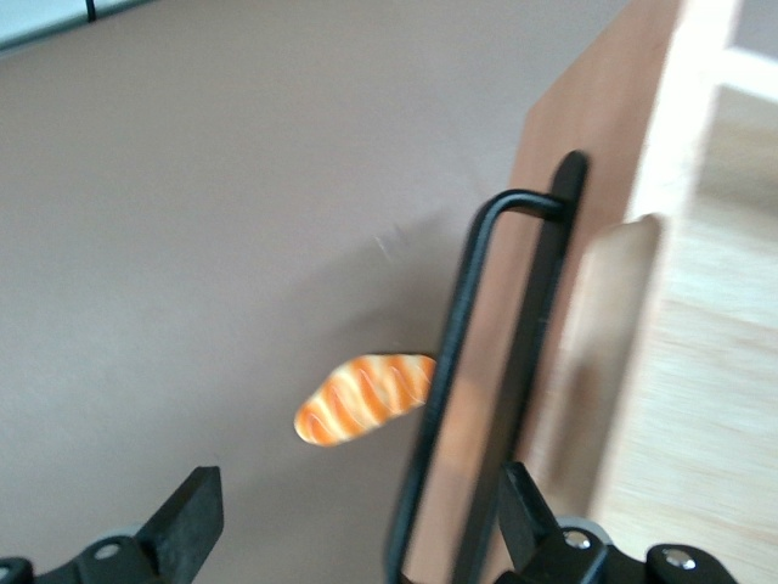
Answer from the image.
The camera is separated from the small orange-and-white toy bread by 39.7 centimetres.
